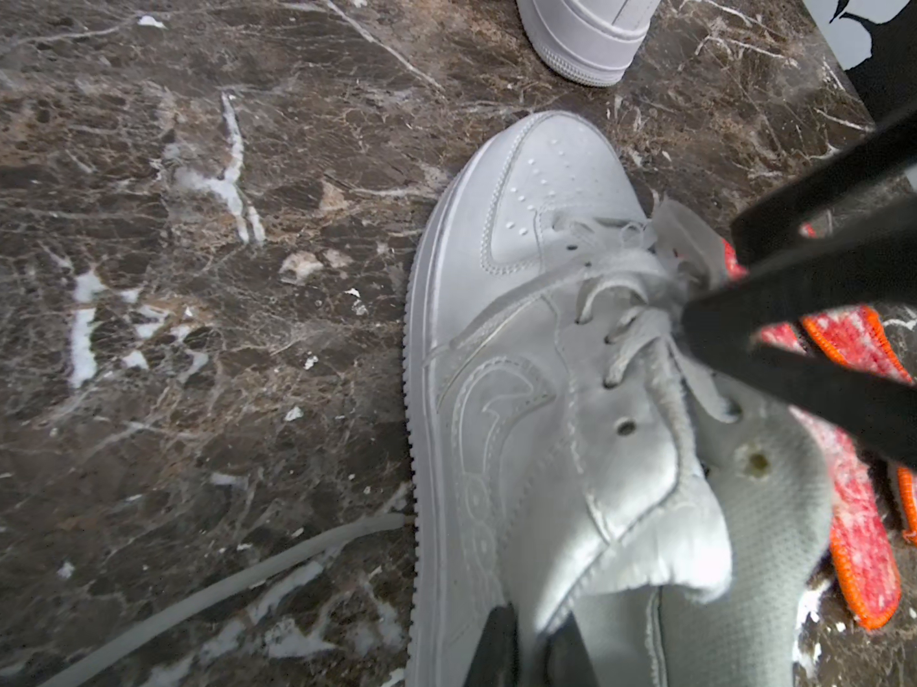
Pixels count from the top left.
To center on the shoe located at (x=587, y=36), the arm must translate right.
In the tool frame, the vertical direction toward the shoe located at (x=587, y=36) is up.
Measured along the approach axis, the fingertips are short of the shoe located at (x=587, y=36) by 25.7 centimetres.
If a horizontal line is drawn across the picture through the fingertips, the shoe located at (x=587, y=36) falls above it.
